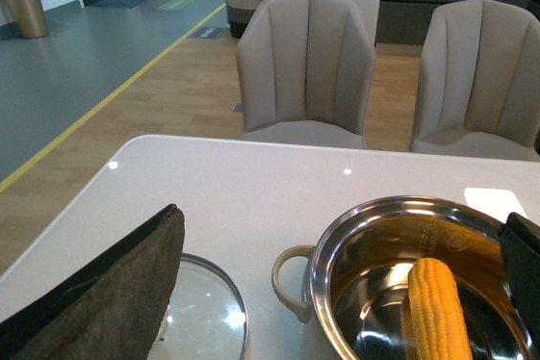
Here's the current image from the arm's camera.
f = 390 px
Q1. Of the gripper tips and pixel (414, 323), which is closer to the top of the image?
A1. the gripper tips

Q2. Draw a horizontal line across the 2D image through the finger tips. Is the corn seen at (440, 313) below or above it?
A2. below

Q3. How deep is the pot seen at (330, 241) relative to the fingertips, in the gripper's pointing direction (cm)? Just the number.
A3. 20.8

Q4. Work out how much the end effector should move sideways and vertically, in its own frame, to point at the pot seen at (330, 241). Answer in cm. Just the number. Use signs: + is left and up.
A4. -1.7, -21.4

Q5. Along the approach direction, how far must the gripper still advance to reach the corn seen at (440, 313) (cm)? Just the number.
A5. 13.7

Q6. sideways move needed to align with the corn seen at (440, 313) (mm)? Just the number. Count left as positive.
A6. -110

